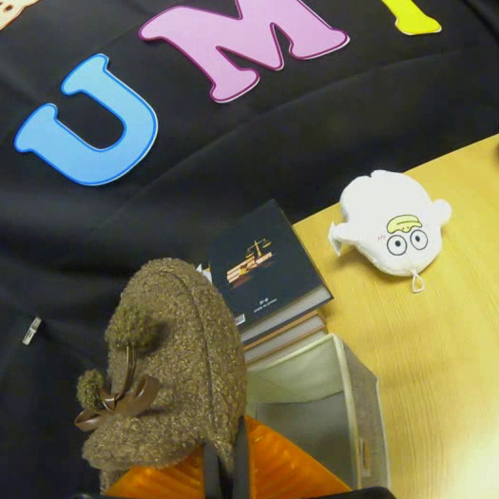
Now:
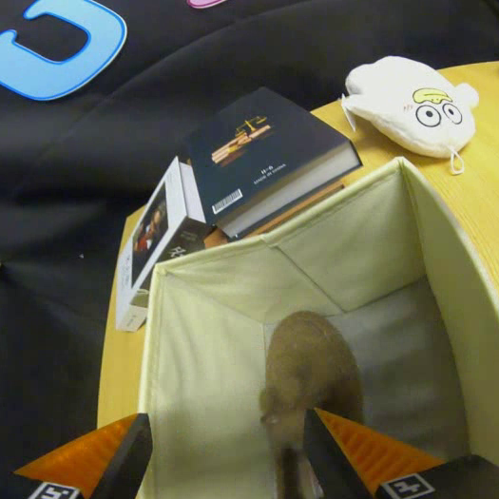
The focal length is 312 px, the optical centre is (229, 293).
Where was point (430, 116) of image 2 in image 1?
[398, 245]
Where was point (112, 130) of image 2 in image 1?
[147, 221]
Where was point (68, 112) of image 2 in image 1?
[109, 199]
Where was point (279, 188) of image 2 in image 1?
[270, 317]
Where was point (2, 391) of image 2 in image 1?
[33, 429]
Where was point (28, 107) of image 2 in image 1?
[72, 187]
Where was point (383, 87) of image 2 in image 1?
[366, 217]
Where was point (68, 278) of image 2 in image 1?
[101, 338]
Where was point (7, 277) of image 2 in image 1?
[46, 332]
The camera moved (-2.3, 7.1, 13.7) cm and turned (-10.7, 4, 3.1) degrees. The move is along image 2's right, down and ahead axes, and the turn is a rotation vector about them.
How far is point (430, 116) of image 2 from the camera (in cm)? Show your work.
In image 1: (398, 245)
Lens distortion: too large to triangulate
Depth ≈ 24.3 cm
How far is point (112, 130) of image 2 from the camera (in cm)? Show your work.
In image 1: (147, 221)
Lens distortion: too large to triangulate
Depth ≈ 55.9 cm
